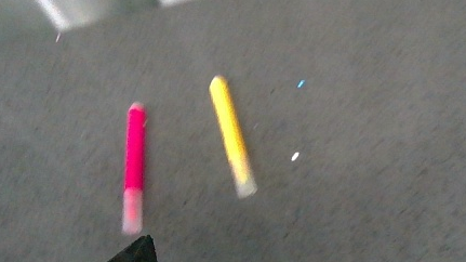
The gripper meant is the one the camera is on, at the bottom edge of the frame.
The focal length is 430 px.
So how far away from us is the pink pen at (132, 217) in this picture?
[a] 144 cm
[b] 36 cm
[c] 72 cm
[b] 36 cm
State the lateral offset of the pink pen with respect to the gripper tips.
[a] 14 cm left
[b] 14 cm right
[a] 14 cm left
